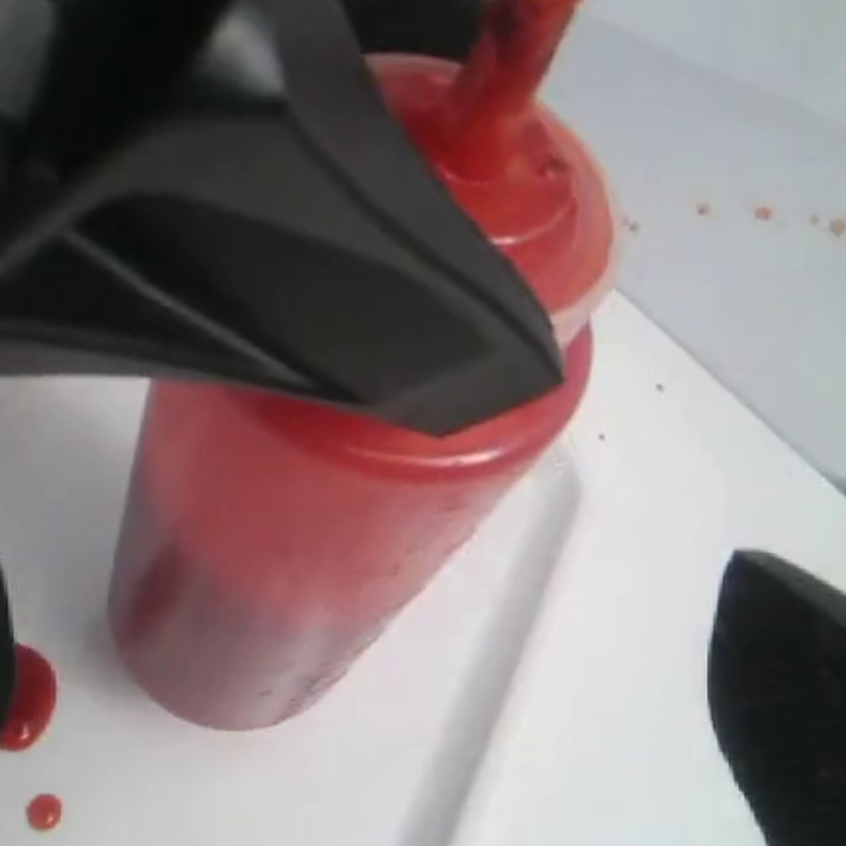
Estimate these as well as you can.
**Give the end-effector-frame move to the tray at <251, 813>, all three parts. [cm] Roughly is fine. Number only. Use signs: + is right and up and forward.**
(-3, -13, 11)

